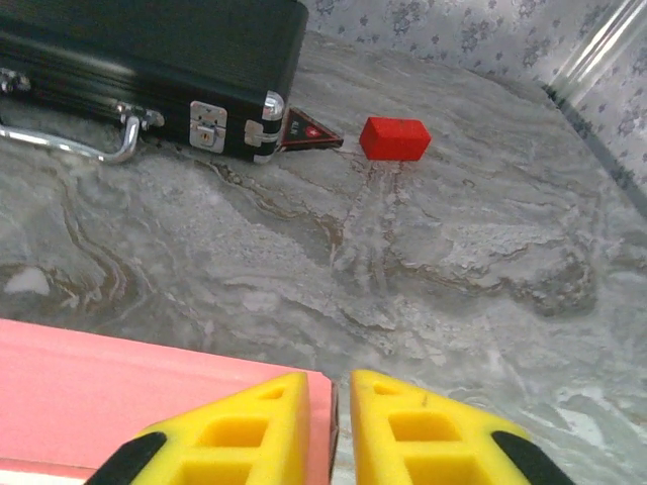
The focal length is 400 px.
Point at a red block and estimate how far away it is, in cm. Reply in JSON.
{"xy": [387, 138], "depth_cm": 36.9}
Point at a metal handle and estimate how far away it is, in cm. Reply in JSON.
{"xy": [32, 136], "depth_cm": 27.7}
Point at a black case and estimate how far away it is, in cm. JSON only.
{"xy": [203, 70], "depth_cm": 28.6}
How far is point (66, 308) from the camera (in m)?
0.222
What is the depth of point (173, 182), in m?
0.299
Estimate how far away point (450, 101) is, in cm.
51.0
